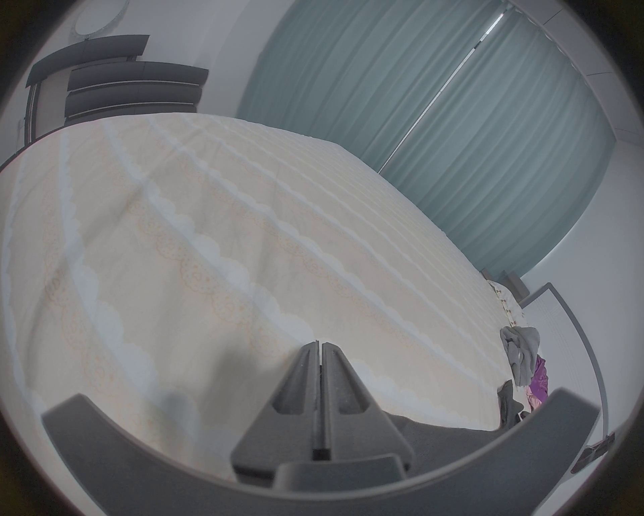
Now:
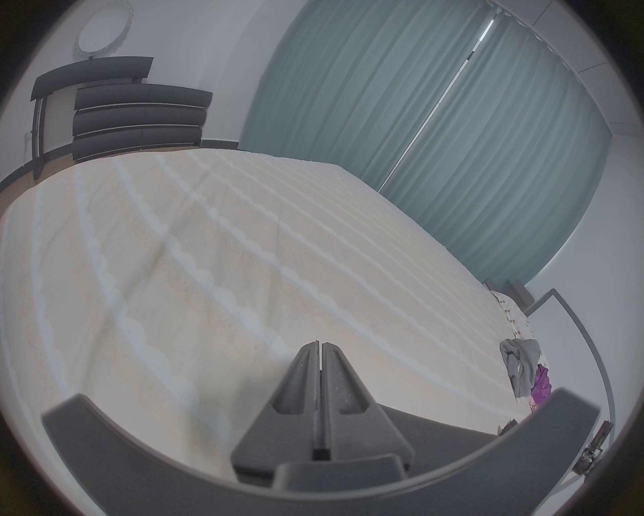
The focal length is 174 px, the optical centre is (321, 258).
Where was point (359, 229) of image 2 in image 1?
[362, 200]
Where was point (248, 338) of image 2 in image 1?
[232, 296]
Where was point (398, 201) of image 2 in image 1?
[398, 184]
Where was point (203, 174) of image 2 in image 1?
[195, 132]
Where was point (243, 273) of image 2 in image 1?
[231, 223]
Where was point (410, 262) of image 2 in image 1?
[414, 239]
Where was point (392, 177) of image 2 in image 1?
[393, 160]
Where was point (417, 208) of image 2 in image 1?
[417, 193]
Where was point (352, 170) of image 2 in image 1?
[351, 152]
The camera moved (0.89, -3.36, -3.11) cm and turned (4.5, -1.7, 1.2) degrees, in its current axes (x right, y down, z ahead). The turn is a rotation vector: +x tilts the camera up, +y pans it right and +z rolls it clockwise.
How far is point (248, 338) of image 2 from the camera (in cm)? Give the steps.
Same point in image 1: (232, 296)
Lens distortion: too large to triangulate
Estimated depth ≈ 13.1 cm
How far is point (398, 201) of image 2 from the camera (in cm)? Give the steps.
Same point in image 1: (398, 184)
Lens distortion: too large to triangulate
Estimated depth ≈ 134.0 cm
